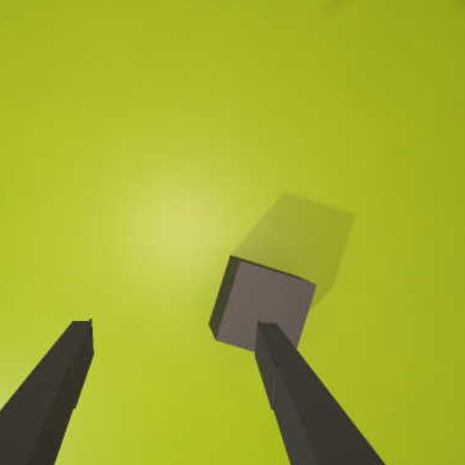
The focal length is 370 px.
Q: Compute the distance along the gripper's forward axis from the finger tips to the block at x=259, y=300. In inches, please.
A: 3.2 inches.
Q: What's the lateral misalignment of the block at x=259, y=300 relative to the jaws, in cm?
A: Right by 4.8 centimetres.
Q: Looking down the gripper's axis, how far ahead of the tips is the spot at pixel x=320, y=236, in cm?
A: 12.3 centimetres.
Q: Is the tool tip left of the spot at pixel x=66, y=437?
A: No.
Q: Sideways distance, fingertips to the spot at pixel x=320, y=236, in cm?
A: Right by 9.6 centimetres.
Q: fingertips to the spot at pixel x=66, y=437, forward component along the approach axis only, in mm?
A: 80 millimetres.
